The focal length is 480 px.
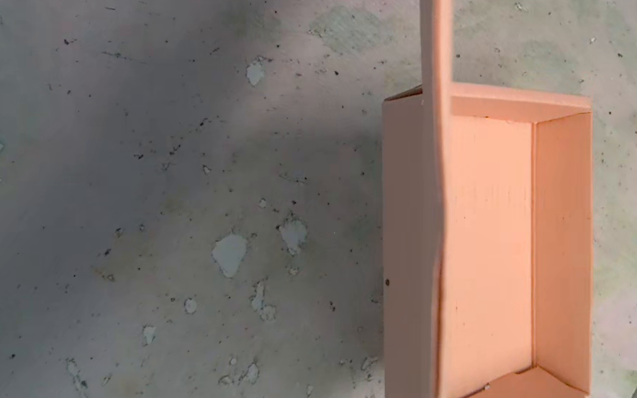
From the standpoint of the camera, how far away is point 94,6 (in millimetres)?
315

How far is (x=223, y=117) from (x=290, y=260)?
0.290 ft

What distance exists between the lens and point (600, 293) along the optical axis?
0.949ft

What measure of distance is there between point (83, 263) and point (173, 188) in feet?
0.183

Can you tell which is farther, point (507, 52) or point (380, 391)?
point (507, 52)

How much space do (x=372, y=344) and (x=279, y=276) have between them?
6.5cm

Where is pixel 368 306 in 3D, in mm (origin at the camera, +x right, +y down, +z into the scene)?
(32, 59, 291)

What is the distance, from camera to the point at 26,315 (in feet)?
0.966

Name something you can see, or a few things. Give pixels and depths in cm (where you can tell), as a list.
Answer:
- tray [502, 255]: 24.7 cm
- lid [436, 60]

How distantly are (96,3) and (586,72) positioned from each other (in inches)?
12.33

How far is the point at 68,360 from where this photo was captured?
0.291m

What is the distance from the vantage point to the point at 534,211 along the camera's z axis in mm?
243

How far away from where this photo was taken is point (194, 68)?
31.0cm

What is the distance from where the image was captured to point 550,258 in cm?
23.9

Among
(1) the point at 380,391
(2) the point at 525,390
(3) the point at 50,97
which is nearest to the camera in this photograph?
(2) the point at 525,390

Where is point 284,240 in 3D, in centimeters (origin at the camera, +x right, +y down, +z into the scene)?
(-1.6, 2.2, 29.6)

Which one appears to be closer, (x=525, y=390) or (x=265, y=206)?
(x=525, y=390)

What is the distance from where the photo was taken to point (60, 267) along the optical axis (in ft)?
0.975
